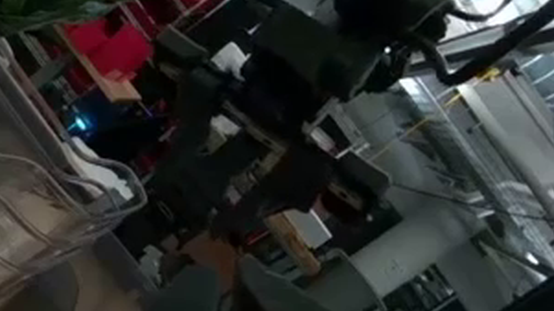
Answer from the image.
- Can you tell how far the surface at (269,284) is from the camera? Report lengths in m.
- Roughly 0.091 meters.
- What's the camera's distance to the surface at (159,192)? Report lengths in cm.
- About 68.6 centimeters.
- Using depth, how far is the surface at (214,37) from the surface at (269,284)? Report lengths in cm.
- ~360.5 centimeters
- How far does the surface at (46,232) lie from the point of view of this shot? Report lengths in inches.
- Roughly 12.6 inches.
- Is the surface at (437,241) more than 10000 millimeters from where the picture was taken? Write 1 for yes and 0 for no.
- 0
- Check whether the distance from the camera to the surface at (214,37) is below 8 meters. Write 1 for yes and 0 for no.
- 1
